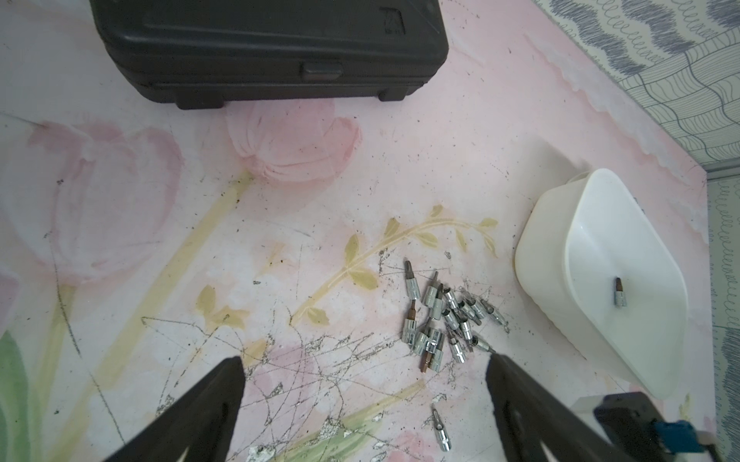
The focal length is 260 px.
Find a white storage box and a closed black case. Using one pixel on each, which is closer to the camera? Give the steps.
White storage box: at (536, 259), depth ≈ 27.6 cm
Closed black case: at (259, 47), depth ≈ 15.4 cm
Compare the depths: 15.4 < 27.6
Answer: closed black case
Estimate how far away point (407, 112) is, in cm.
26.9
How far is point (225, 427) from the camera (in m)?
0.085
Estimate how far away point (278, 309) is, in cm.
20.0
